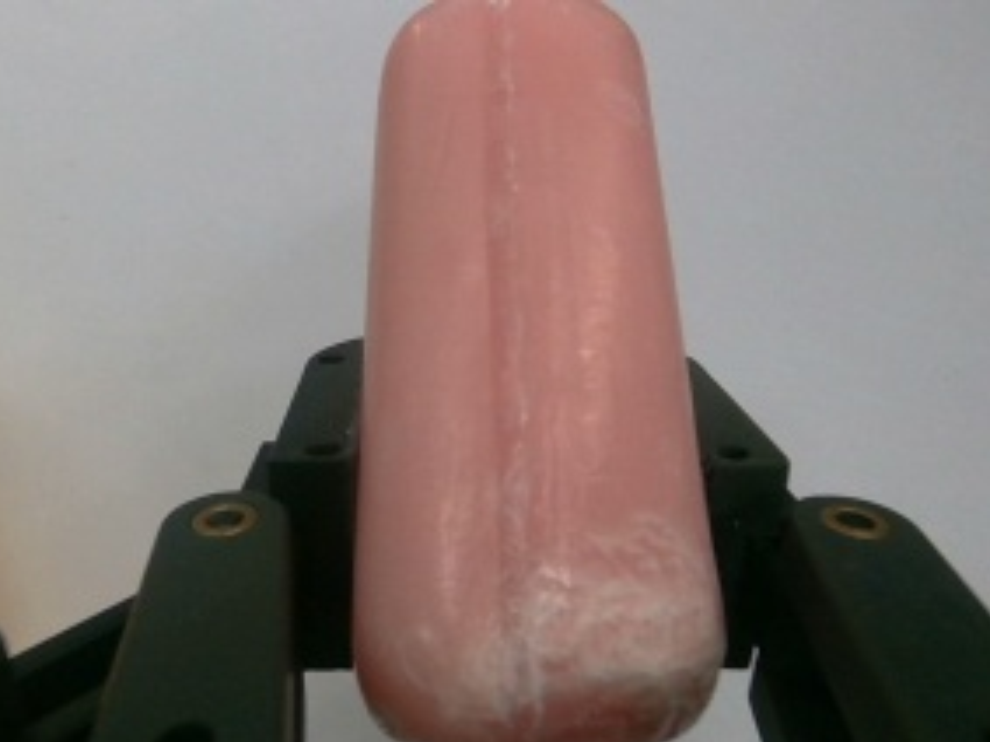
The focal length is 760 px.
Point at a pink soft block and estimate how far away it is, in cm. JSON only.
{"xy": [536, 593], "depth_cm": 7.0}
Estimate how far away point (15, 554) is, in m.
0.18
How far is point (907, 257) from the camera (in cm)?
22.8
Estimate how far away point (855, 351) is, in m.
0.21
